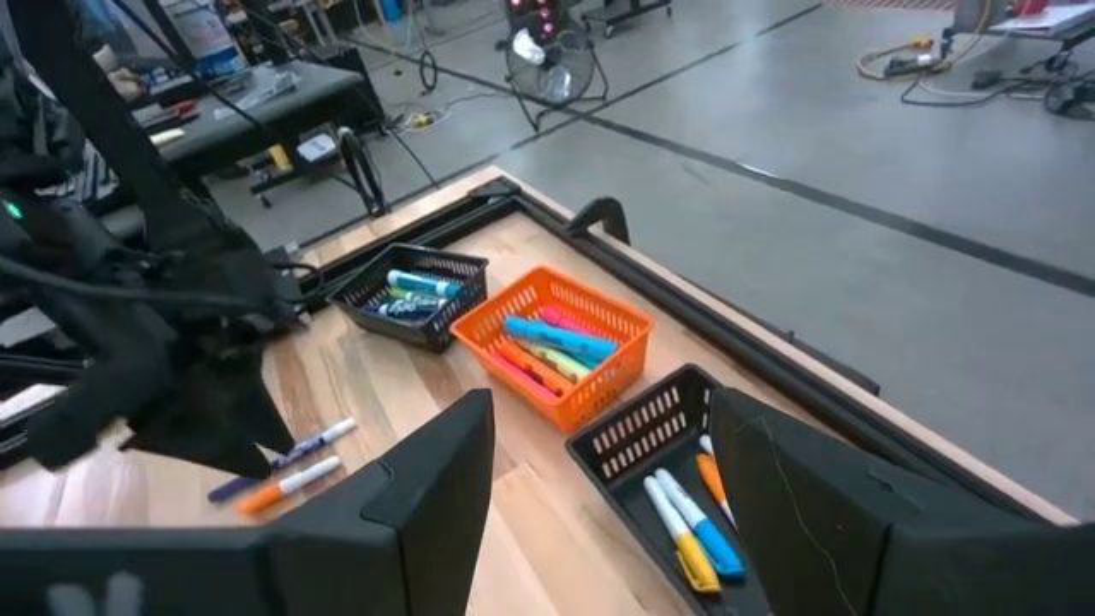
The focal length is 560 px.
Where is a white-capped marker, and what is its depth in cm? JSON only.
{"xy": [716, 546], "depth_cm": 33.6}
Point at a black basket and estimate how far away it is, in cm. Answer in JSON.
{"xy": [447, 266], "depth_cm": 62.0}
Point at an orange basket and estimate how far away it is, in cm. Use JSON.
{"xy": [544, 288], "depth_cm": 54.4}
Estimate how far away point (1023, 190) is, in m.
1.855
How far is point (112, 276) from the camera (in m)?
0.317
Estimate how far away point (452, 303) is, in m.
0.552
